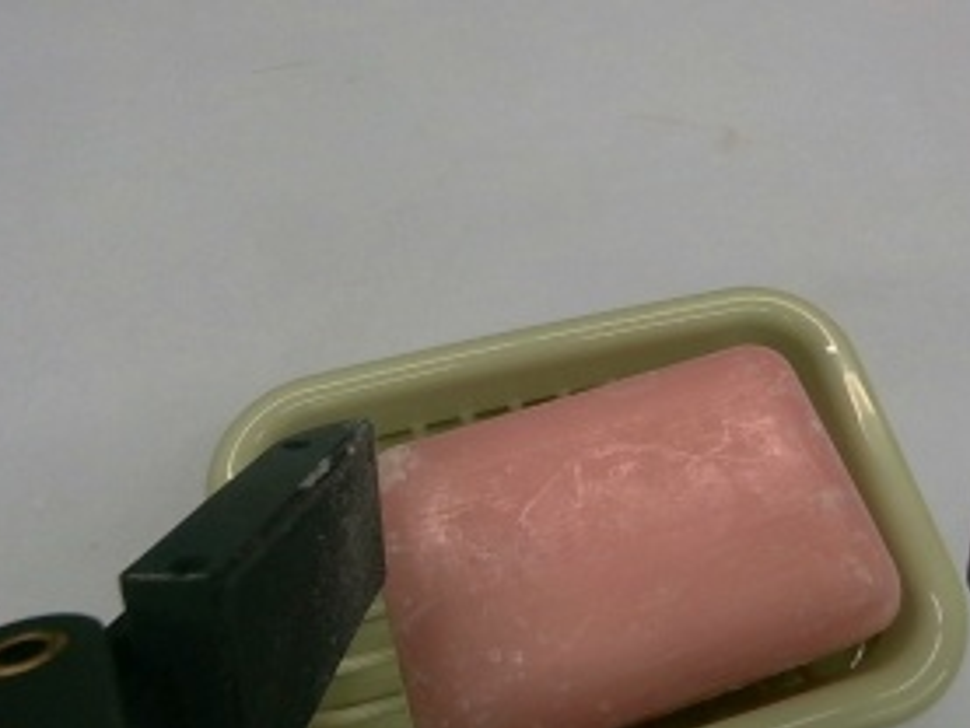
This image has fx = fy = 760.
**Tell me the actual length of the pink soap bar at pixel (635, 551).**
7.5 cm

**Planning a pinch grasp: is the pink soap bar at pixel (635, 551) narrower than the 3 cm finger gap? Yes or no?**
No

